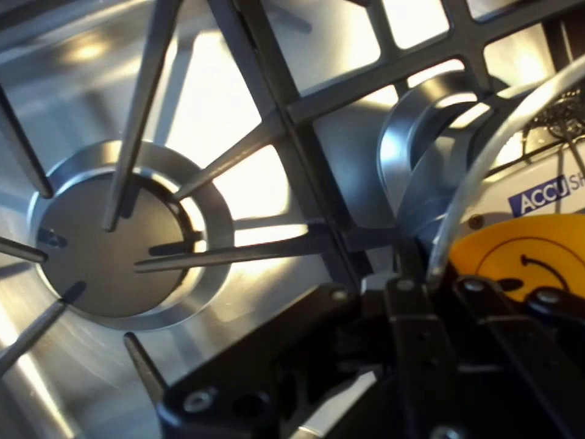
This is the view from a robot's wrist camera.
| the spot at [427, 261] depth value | 14.9 centimeters |
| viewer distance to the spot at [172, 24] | 23.9 centimeters |
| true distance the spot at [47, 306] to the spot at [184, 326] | 9.1 centimeters |
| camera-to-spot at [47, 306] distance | 32.0 centimeters |
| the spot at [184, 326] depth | 34.2 centimeters |
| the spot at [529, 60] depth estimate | 31.1 centimeters |
